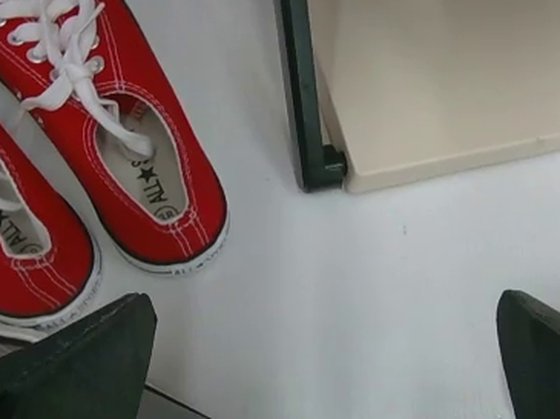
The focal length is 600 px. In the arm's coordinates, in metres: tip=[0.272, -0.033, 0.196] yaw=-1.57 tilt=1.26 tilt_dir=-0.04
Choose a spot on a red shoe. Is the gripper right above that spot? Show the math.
Red shoe: at (40, 14)
Where the gripper would land: (279, 394)
Gap right in the image ≈ -0.135 m
Gap up in the image ≈ 0.182 m
Image right, in the arm's axes = (cos(yaw), sin(yaw)) = (cos(-1.57), sin(-1.57)) = (0.001, -1.000)
Image up, in the arm's axes = (-sin(yaw), cos(yaw)) = (1.000, 0.001)
Move = gap right × image right + gap up × image up = -0.135 × (0.001, -1.000) + 0.182 × (1.000, 0.001) = (0.182, 0.135) m
Target = tip + move = (0.272, -0.033) + (0.182, 0.135) = (0.454, 0.102) m
Length of the move = √(0.182² + 0.135²) = 0.227 m
Lined up (within 0.02 m)? 0.227 ≥ 0.02, so no
